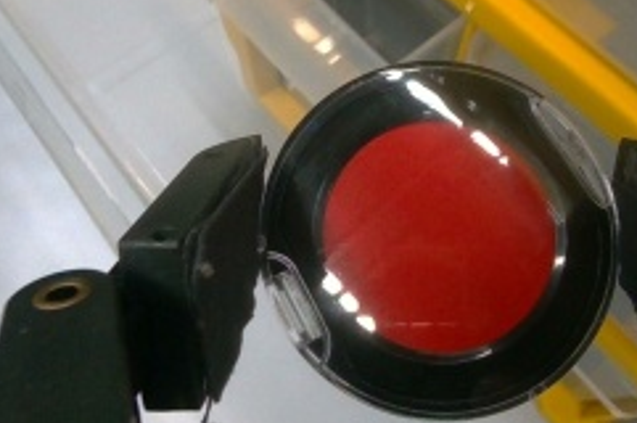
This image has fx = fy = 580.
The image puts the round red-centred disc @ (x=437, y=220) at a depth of eight centimetres.
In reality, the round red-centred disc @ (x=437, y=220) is three centimetres wide.
